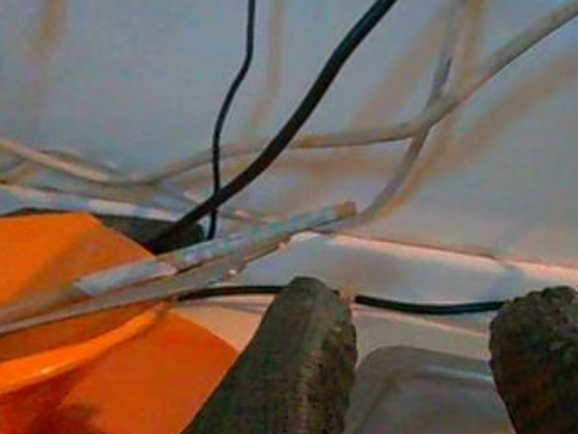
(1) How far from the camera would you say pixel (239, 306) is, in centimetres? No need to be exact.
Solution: Around 39 centimetres
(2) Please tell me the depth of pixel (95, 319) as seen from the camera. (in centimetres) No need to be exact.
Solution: Around 25 centimetres
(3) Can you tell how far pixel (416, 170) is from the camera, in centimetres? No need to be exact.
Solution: Around 38 centimetres
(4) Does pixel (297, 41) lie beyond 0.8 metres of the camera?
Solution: Nope
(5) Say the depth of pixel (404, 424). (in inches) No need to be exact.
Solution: Around 11 inches
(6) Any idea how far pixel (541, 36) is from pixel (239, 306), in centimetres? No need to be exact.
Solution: Around 22 centimetres
